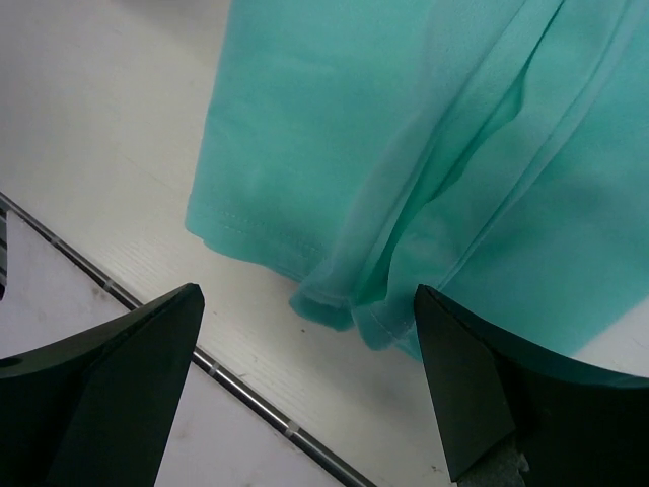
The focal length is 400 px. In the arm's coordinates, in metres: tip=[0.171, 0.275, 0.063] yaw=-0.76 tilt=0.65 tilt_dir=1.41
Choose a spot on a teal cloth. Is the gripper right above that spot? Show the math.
Teal cloth: pixel (453, 146)
Where the gripper would land: (327, 275)
Gap right in the image ≈ 0.042 m
Gap up in the image ≈ 0.053 m
Image right, in the arm's axes = (cos(yaw), sin(yaw)) = (cos(-0.76), sin(-0.76)) = (0.725, -0.689)
Image up, in the arm's axes = (-sin(yaw), cos(yaw)) = (0.689, 0.725)
Move = gap right × image right + gap up × image up = 0.042 × (0.725, -0.689) + 0.053 × (0.689, 0.725) = (0.067, 0.009) m
New position = tip + move = (0.171, 0.275) + (0.067, 0.009) = (0.238, 0.284) m
Distance to move = √(0.067² + 0.009²) = 0.068 m
Lined up (within 0.02 m)? 0.068 ≥ 0.02, so no
